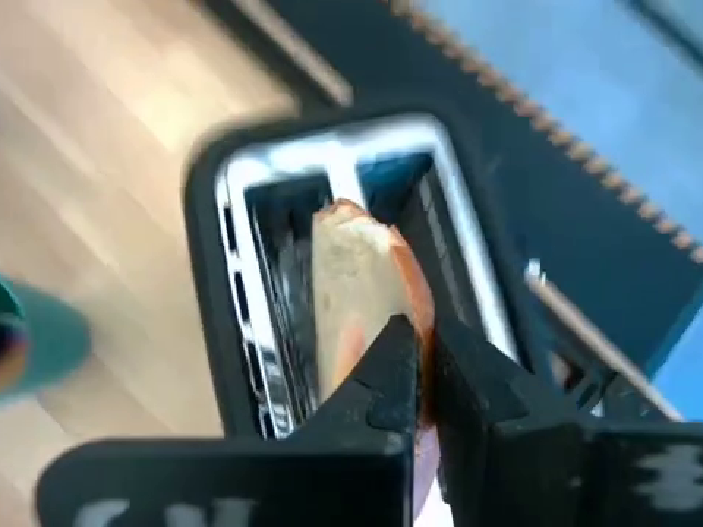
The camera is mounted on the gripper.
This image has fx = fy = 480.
Could you check if point x=554, y=193 is closer to the camera than 2.8 m?
Answer:
Yes
How far is point x=262, y=325 from me, looking through this camera (m)? Number only.
Answer:
0.18
For this image, determine the depth of point x=574, y=218. Use m. Number only.
Answer:
1.26
Work out how far point x=605, y=144 is from the camera's viewpoint. Use m. Number only.
Answer:
1.37
